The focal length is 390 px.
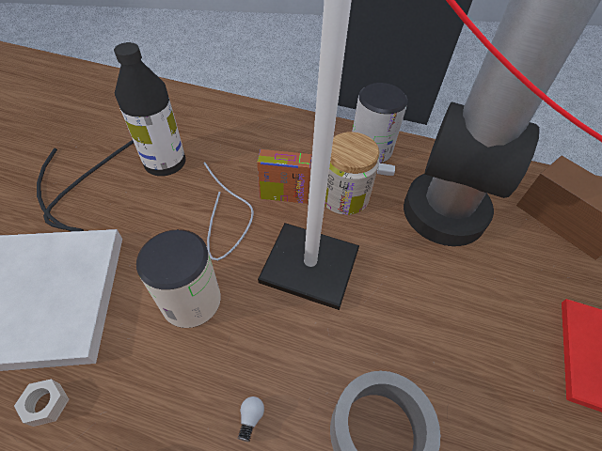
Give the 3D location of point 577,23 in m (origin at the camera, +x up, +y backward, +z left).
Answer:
(0.181, -0.347, -0.246)

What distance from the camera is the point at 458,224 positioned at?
0.542 metres

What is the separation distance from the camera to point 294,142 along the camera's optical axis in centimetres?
68.0

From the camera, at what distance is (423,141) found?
0.693 m

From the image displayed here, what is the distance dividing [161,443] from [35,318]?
206mm

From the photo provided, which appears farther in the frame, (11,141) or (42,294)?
(11,141)

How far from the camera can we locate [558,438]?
418 mm

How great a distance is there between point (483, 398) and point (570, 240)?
0.287 metres

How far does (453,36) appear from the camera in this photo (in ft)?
5.240

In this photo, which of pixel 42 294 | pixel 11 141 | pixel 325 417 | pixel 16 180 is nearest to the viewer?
pixel 325 417

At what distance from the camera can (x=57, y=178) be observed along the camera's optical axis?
0.612 m

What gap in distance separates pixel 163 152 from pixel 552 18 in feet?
1.635

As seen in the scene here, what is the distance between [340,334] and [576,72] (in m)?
2.608

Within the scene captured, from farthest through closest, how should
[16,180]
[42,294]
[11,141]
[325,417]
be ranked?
1. [11,141]
2. [16,180]
3. [42,294]
4. [325,417]

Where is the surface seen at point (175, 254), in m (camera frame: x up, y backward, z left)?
(-0.030, -0.410, 0.132)

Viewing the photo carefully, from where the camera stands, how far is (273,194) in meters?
0.590

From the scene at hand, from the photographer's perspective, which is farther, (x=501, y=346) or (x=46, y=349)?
(x=501, y=346)

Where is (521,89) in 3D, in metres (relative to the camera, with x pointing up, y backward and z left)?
(0.137, -0.393, -0.222)

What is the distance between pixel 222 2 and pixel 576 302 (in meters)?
2.704

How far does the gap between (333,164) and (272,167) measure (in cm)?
8.6

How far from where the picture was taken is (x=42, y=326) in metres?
0.447

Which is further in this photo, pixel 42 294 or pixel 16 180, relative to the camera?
pixel 16 180

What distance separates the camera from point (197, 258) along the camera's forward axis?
40.8 cm
